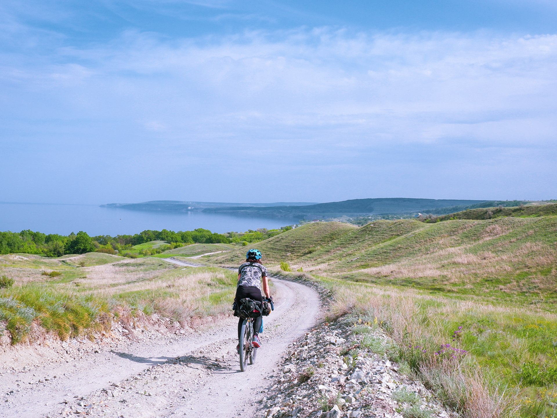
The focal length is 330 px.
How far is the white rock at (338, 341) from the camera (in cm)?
741.8
